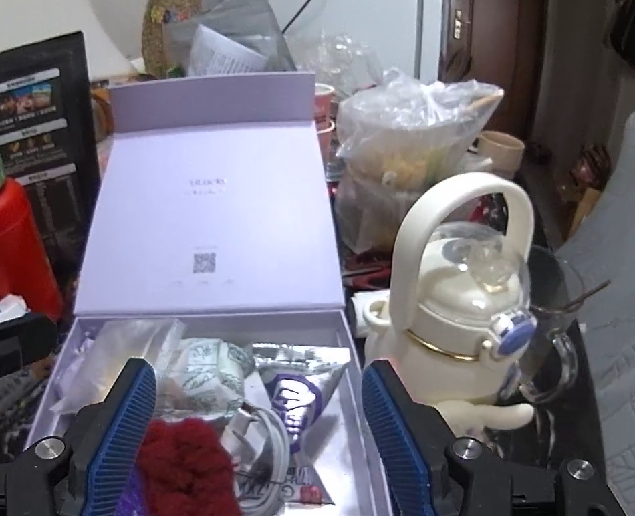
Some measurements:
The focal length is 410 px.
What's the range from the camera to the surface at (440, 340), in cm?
20.6

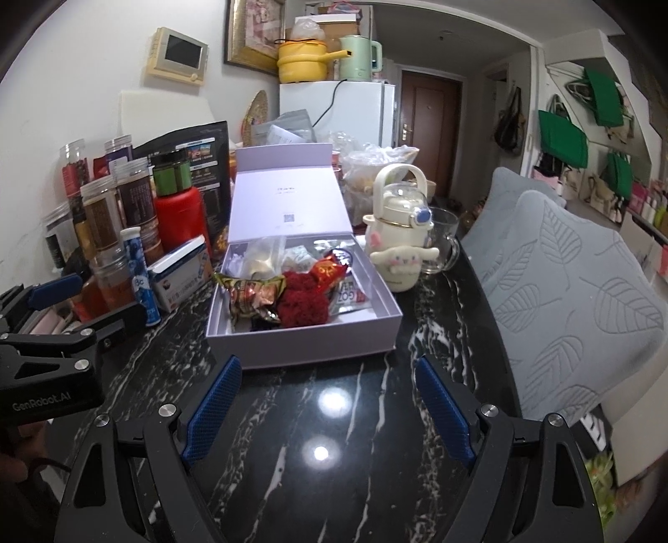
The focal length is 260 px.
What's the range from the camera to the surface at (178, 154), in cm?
33.8

